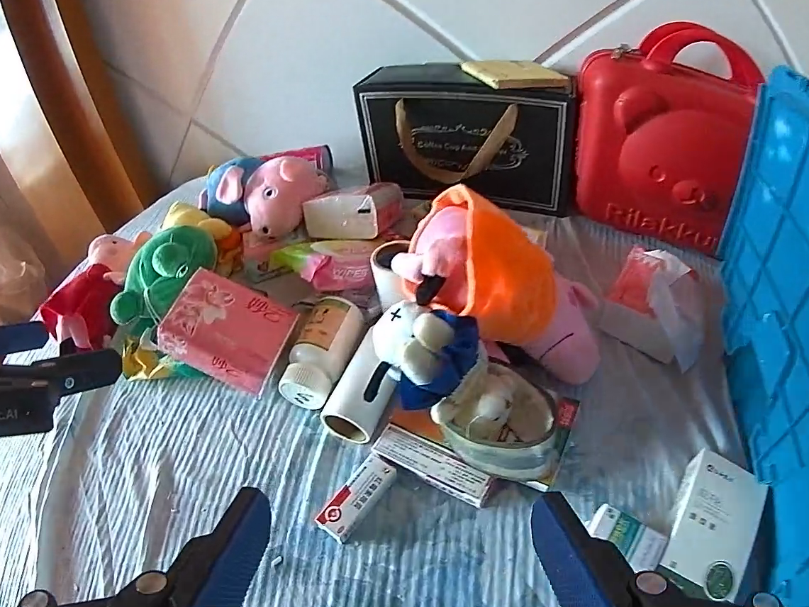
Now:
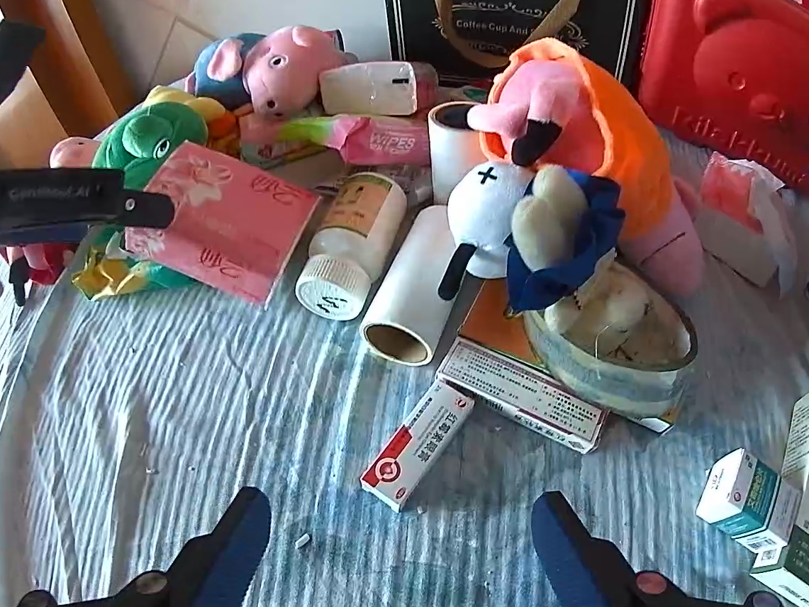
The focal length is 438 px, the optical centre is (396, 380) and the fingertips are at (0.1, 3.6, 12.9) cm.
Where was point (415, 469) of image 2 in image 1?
[351, 514]
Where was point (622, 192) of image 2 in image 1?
[481, 324]
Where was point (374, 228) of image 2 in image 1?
[333, 343]
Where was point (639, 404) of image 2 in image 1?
[514, 471]
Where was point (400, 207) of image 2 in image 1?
[356, 324]
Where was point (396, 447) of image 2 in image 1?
[340, 499]
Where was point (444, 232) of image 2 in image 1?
[373, 352]
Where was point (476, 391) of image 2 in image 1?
[397, 462]
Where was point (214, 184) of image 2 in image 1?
[221, 306]
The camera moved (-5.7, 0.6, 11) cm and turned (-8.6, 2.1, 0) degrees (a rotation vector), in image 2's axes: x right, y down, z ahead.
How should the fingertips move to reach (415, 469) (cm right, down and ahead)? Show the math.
Same point in image 1: (351, 514)
Lens distortion: small
Without the rotation = (351, 514) rotated by (8.6, -2.1, 0) degrees = (336, 445)
Shift in x = 336 - 415 = -79 px
Pixels from centre = 336 - 396 = -60 px
Depth = (focal length * move right - pixels from centre * move ahead) / shift = (438 * (-5.7) - (-60) * 11) / (-79) = (-2496.6 - (-660)) / (-79) = -1836.6 / (-79) = 23.2 cm
Right of the camera = (x - centre x) * depth / focal length = (415 - 396) * 23.2 / 438 = 1.0 cm
Down from the camera = (y - centre y) * depth / focal length = (469 - 380) * 23.2 / 438 = 4.7 cm
From the fingertips = (right, down, depth) - fingertips = (1.0, 4.7, 23.2) - (0.1, 3.6, 12.9) = (0.9, 1.1, 10.3) cm
Would the fingertips close on that exact spot? no
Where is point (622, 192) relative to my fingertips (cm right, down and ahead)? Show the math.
Same point in image 1: (481, 324)
Lens distortion: too large to triangulate
Estimated depth: about 17.9 cm
Right of the camera: about 11.0 cm
Down from the camera: about -9.2 cm
From the fingertips = (right, down, depth) - fingertips = (11.0, -9.2, 17.9) - (0.1, 3.6, 12.9) = (10.9, -12.8, 5.0) cm
Would the fingertips close on that exact spot? no
